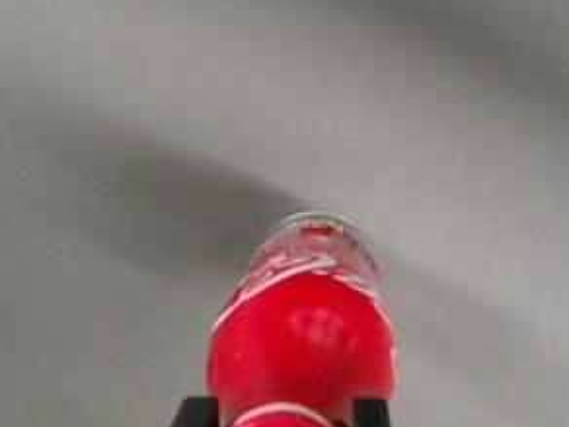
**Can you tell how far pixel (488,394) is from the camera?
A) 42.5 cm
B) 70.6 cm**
A) 42.5 cm

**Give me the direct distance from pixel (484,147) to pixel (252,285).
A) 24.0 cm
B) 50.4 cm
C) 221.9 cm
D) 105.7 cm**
A) 24.0 cm

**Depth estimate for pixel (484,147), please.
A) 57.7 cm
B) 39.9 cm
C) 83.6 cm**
B) 39.9 cm

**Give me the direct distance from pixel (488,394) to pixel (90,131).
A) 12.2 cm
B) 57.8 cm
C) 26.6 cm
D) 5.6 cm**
C) 26.6 cm

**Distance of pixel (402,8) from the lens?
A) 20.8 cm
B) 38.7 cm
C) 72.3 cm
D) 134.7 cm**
B) 38.7 cm

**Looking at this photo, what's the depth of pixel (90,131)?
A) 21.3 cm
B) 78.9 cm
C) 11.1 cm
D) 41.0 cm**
D) 41.0 cm

